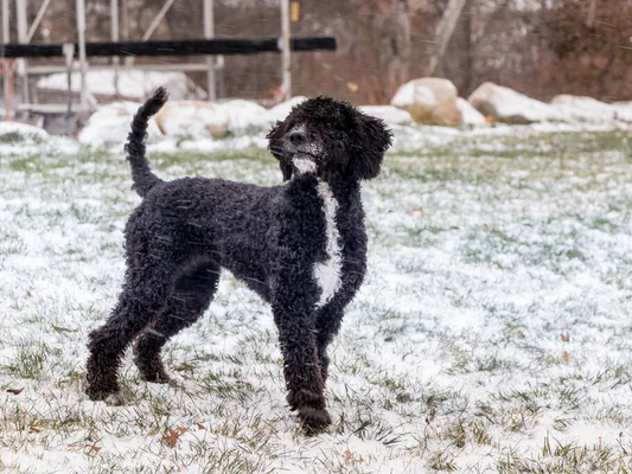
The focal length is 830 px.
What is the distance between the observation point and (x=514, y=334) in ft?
16.1

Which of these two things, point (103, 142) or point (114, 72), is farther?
point (114, 72)

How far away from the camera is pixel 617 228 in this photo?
314 inches

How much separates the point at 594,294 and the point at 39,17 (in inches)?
511

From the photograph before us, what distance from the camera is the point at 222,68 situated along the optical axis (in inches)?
675

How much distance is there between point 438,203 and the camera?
9.11 meters

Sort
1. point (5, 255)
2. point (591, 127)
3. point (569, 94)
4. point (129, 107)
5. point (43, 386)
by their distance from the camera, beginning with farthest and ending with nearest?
point (569, 94)
point (591, 127)
point (129, 107)
point (5, 255)
point (43, 386)

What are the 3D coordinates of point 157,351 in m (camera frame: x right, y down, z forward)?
(-0.74, 0.53, 3.85)

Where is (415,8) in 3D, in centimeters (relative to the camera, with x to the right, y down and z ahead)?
(276, -632, 2310)

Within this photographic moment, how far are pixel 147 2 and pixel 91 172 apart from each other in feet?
50.7

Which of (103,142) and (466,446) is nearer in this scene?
(466,446)

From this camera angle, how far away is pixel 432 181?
10538mm

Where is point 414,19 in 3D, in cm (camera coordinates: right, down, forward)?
(277, -612, 2348)

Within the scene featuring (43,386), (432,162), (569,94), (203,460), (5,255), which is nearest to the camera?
(203,460)

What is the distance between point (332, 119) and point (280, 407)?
1.26m

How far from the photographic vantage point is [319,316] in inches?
137

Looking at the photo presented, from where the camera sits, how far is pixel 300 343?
3.31m

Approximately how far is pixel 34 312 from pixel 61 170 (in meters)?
5.41

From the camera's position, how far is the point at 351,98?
21.6m

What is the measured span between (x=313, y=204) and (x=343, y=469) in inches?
40.5

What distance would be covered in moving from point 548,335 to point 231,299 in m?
1.93

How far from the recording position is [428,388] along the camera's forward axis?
393 cm

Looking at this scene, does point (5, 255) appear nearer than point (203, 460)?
No
